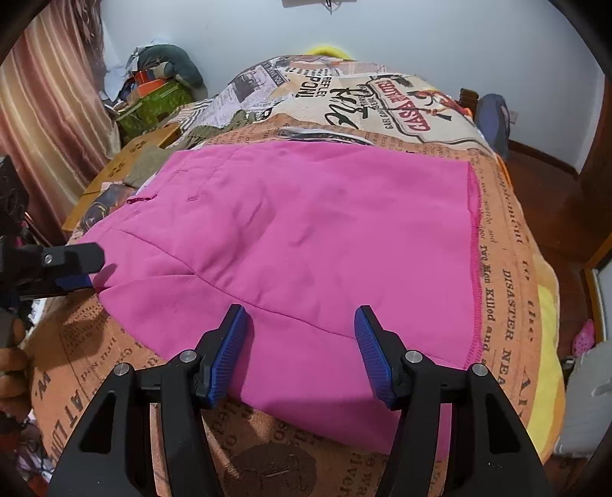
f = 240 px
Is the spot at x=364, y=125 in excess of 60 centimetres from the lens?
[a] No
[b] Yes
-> a
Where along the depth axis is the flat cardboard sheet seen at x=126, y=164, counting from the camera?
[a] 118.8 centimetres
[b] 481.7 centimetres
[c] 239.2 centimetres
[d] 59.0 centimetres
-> d
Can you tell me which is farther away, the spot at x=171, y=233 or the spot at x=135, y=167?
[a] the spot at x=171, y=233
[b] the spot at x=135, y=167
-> b
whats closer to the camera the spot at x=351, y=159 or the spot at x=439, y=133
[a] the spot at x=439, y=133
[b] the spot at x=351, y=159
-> b
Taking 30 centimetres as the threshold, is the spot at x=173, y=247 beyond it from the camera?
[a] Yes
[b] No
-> b
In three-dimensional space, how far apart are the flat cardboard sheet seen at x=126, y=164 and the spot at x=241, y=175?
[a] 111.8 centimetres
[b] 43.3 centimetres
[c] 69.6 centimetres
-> c
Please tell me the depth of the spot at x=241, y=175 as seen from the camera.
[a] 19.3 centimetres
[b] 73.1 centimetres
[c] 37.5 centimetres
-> a
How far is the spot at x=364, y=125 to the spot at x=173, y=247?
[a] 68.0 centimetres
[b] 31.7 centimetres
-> b
